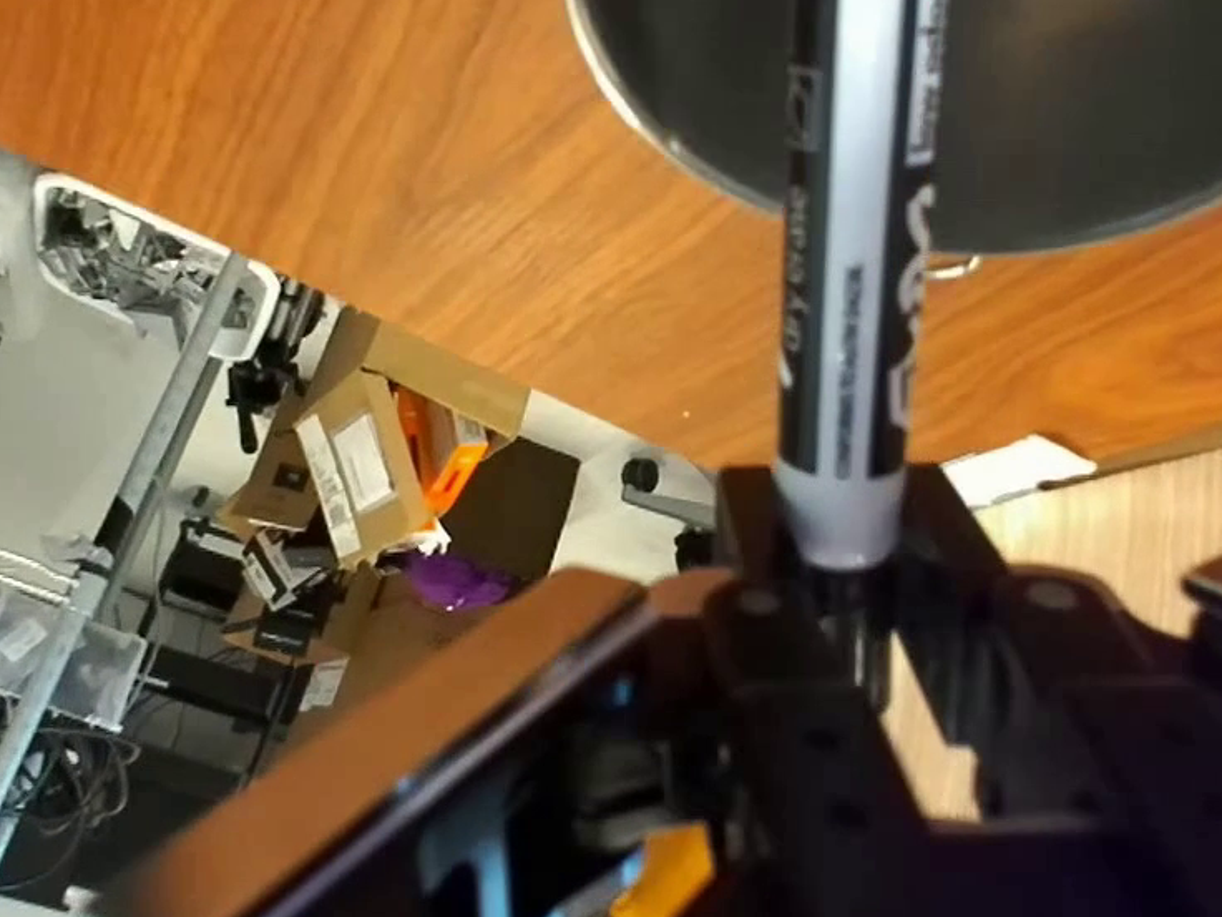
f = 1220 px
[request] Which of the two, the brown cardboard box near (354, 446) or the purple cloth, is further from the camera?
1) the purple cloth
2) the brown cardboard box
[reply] 1
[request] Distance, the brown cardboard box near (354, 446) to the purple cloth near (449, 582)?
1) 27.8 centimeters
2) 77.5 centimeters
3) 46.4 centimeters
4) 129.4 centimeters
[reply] 2
